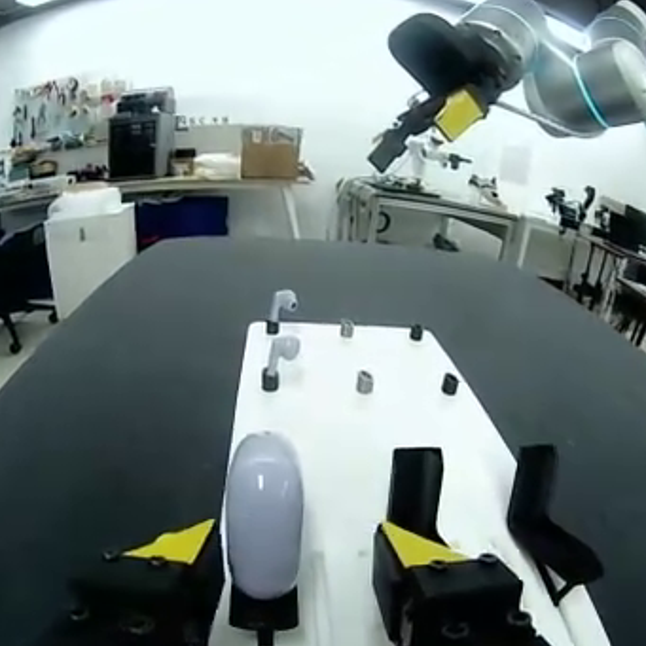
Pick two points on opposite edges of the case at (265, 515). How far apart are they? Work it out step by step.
True size ≈ 2.3 cm
Edge pixels: (224, 515), (304, 515)
Size in the image = 304 - 224 = 80 px
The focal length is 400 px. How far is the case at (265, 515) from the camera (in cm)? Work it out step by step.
Distance = focal length × true size / size in the image = 400 × 2.3 / 80 = 11.5 cm
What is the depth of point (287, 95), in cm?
239.7
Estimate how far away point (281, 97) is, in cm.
240.4
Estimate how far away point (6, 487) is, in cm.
16.7
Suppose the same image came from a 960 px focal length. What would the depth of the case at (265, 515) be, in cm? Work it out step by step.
Distance = focal length × true size / size in the image = 960 × 2.3 / 80 = 27.6 cm
